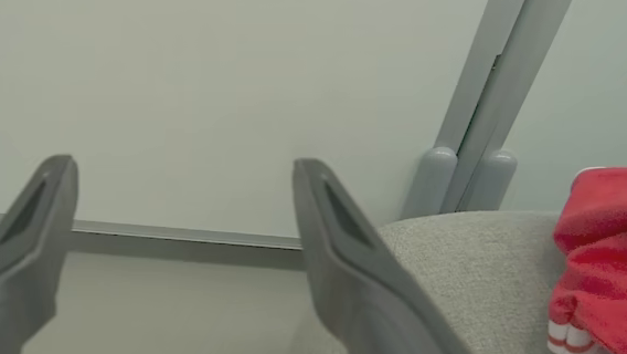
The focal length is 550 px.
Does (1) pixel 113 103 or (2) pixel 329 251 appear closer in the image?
(2) pixel 329 251

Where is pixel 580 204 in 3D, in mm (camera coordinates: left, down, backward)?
(-143, 14, -347)

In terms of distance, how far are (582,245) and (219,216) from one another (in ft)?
1.513

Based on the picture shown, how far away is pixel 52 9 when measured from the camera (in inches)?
19.96

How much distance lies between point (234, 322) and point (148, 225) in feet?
0.546

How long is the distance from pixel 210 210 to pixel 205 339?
158 millimetres

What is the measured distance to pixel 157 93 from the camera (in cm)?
58.7

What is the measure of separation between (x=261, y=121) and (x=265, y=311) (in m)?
0.263

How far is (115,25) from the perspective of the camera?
53.1 cm

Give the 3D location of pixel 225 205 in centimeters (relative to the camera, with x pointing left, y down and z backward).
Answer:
(11.1, 3.8, -69.9)

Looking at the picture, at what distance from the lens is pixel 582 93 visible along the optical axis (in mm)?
679

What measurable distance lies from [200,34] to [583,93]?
427mm

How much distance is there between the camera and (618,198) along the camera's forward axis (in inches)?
11.94

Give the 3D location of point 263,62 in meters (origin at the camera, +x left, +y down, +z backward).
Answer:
(0.053, -0.124, -0.589)

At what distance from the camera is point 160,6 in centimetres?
52.8

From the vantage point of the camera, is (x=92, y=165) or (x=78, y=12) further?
(x=92, y=165)

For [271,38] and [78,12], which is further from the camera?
[271,38]

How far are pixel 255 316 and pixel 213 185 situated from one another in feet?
0.599

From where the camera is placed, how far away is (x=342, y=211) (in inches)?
3.87

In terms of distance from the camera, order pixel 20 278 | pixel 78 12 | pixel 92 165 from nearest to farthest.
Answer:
pixel 20 278
pixel 78 12
pixel 92 165

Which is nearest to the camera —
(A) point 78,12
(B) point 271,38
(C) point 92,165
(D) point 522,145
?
(A) point 78,12

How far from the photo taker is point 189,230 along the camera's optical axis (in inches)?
28.21

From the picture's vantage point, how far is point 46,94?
563 mm
